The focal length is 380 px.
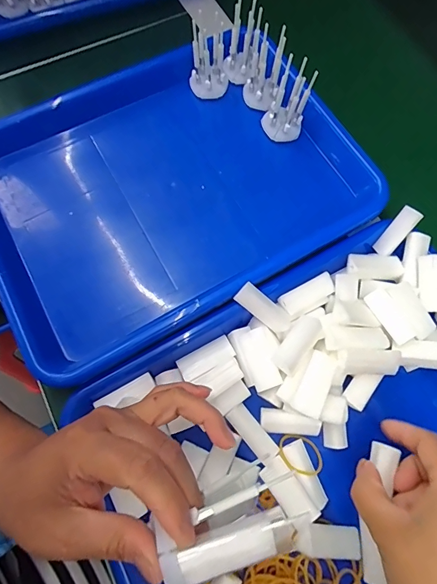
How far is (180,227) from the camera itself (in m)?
0.35

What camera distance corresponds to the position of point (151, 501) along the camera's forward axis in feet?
0.59

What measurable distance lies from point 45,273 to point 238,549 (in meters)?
0.25

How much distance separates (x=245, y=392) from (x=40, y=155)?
291 millimetres

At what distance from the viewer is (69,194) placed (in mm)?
353

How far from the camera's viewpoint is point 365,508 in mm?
237

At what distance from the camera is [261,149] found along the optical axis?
1.211ft

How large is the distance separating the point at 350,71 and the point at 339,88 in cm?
1.7

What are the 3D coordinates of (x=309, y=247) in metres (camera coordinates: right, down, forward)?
(0.077, -0.038, 0.315)

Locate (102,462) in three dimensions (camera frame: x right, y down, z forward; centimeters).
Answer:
(-5.5, 8.0, 18.8)

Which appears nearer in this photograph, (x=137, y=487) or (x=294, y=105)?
(x=137, y=487)

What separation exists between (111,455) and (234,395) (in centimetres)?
12.4

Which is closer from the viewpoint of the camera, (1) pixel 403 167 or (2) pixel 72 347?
(2) pixel 72 347

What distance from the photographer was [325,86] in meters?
0.34

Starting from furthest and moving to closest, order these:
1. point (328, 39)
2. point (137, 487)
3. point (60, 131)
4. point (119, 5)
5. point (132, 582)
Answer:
1. point (119, 5)
2. point (60, 131)
3. point (328, 39)
4. point (132, 582)
5. point (137, 487)

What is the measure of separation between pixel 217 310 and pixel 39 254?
0.536 ft

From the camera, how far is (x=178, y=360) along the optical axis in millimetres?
310

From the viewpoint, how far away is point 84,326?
315 millimetres

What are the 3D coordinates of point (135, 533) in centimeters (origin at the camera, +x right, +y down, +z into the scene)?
(-4.0, 11.7, 19.4)

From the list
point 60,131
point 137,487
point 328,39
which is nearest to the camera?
point 137,487

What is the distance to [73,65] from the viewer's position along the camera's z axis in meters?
0.43

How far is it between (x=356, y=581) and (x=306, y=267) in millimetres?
227

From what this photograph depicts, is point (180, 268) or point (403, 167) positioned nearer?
point (180, 268)
